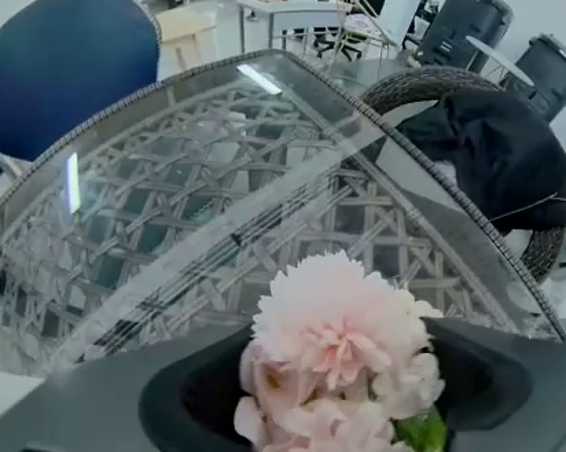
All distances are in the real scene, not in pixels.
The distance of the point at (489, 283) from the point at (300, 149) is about 21.4 cm.
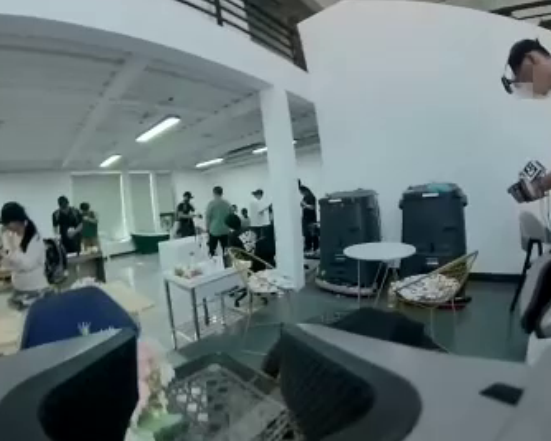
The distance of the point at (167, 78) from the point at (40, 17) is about 174.0 cm.
